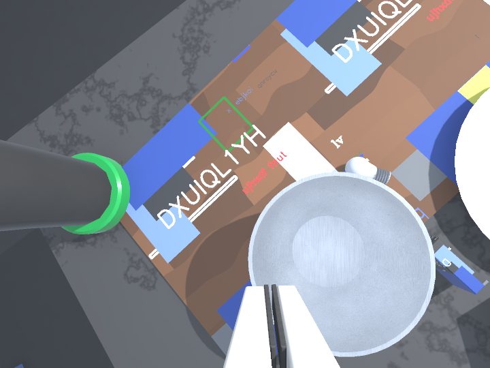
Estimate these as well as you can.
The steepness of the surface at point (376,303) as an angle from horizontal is 61 deg.
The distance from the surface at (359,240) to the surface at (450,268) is 3.0 inches.
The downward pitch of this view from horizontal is 79 deg.
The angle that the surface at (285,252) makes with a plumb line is 39 deg.
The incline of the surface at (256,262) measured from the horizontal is 81 deg.
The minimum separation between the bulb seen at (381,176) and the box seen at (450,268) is 2.3 inches.
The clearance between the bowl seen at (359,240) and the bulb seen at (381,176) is 0.9 inches.
